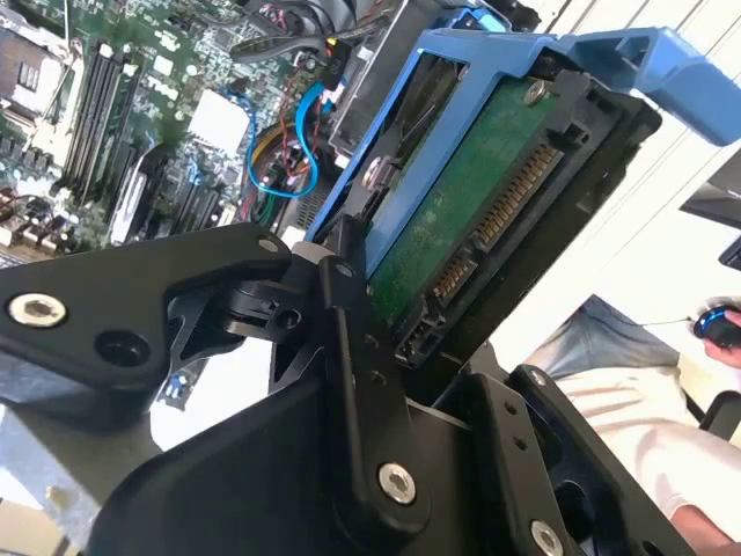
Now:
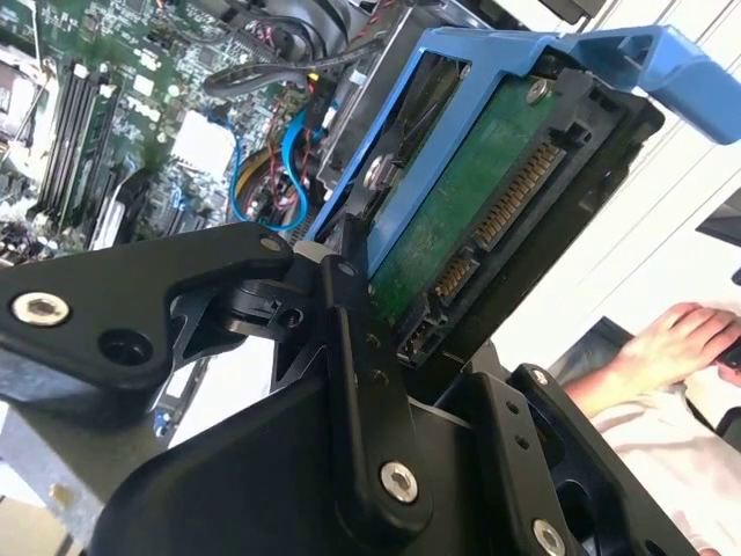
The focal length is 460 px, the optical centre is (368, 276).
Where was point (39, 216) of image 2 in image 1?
[63, 190]
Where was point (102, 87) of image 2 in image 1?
[126, 66]
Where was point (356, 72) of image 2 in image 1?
[363, 49]
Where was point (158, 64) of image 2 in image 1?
[177, 45]
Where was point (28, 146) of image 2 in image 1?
[53, 123]
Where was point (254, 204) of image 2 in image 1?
[265, 179]
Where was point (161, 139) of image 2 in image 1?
[178, 117]
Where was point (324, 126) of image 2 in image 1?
[333, 102]
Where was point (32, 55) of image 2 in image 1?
[62, 36]
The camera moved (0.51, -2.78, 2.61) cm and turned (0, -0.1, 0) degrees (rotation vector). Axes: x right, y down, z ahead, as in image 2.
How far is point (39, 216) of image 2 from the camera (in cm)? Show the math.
Match in image 1: (63, 190)
Lens distortion: small
Without the rotation = (63, 190) rotated by (0, 0.1, 0) degrees = (64, 190)
Disparity in y = 190 - 216 = -26 px
Pixels from centre = 190 - 276 = -86 px
Depth = (focal length * move down - pixels from centre * move ahead) / disparity = (460 * (-2.78) - (-86) * 2.61) / (-26) = (-1278.8 - (-224.46)) / (-26) = -1054.34 / (-26) = 40.6 cm
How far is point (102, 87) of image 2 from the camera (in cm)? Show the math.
Match in image 1: (126, 66)
Lens distortion: small
Without the rotation = (126, 66) rotated by (0, 0.1, 0) degrees = (127, 66)
Disparity in x = 127 - 102 = 25 px
Pixels from centre = 127 - 368 = -241 px
Depth = (focal length * move right - pixels from centre * move ahead) / disparity = (460 * 0.51 - (-241) * 2.61) / 25 = (234.6 - (-629.01)) / 25 = 863.61 / 25 = 34.5 cm
